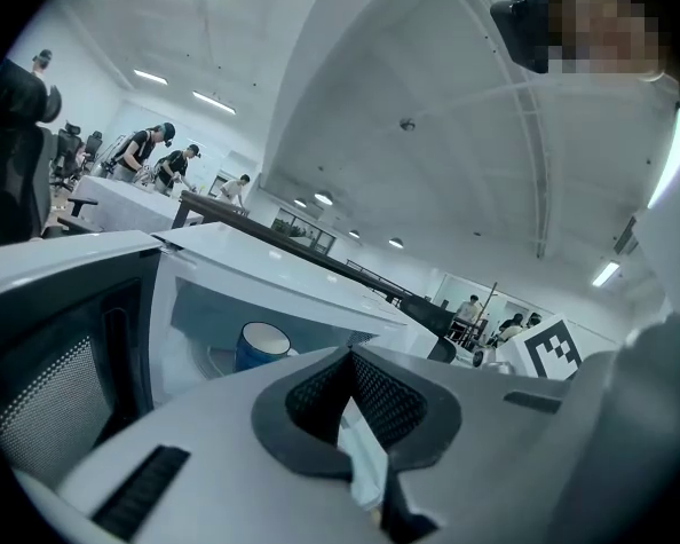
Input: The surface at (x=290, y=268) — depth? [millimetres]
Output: 259
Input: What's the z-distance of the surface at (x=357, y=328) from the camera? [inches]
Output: 9.3
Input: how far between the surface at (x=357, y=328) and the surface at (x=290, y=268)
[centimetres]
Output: 13.3
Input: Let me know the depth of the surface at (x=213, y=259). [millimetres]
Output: 137
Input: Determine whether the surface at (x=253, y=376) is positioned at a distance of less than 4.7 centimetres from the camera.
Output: no
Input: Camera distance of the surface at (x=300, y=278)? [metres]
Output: 0.232
